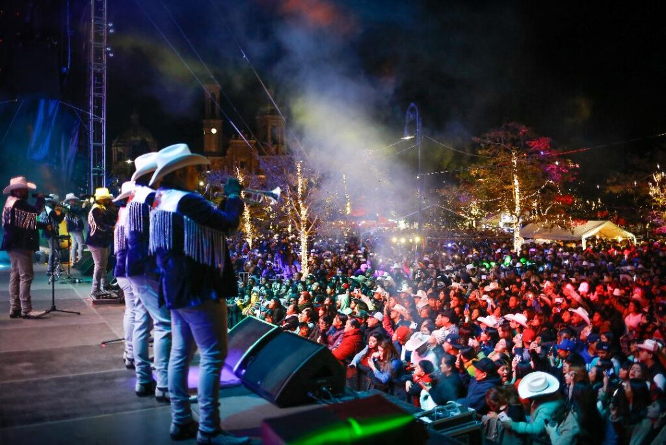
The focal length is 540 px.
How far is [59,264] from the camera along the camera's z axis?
29.9 feet

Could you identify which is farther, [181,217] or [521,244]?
[521,244]

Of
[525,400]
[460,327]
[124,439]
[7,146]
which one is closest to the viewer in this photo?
[124,439]

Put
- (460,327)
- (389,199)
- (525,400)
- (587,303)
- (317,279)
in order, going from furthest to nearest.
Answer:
(389,199) → (317,279) → (587,303) → (460,327) → (525,400)

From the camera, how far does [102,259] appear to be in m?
6.38

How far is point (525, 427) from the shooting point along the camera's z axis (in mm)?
3939

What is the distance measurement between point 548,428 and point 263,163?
672 inches

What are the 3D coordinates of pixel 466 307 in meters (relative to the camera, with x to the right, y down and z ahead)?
(1.91, 1.22, 7.78)

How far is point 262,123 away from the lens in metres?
45.2

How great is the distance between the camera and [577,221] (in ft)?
84.2

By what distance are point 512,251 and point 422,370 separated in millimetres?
15459

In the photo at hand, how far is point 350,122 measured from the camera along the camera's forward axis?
16.2 m

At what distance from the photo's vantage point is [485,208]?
78.5 feet

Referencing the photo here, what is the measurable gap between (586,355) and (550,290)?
3781 mm

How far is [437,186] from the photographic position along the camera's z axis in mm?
31984

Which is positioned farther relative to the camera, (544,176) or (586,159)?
(586,159)

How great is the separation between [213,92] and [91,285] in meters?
42.0

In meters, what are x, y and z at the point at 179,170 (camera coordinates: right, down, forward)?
(-0.78, -0.26, 2.76)

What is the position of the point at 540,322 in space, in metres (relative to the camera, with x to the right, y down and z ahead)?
(2.46, 1.18, 6.43)

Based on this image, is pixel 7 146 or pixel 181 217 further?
pixel 7 146

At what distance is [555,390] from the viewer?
13.5ft

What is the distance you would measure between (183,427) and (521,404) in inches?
106

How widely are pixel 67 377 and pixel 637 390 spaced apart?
4.05m
